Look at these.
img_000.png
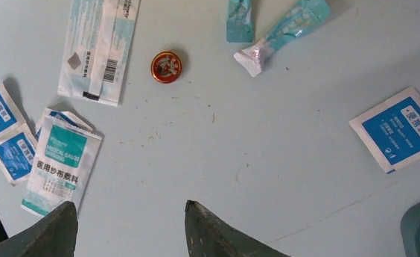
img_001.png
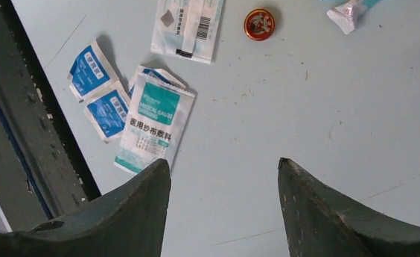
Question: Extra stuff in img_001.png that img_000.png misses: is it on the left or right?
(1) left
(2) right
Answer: 1

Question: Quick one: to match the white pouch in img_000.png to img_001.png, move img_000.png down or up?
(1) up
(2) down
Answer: 1

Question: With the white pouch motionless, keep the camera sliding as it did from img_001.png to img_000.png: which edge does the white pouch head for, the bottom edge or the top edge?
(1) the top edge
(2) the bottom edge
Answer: 2

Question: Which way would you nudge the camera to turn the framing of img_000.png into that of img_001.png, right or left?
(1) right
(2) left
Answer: 2

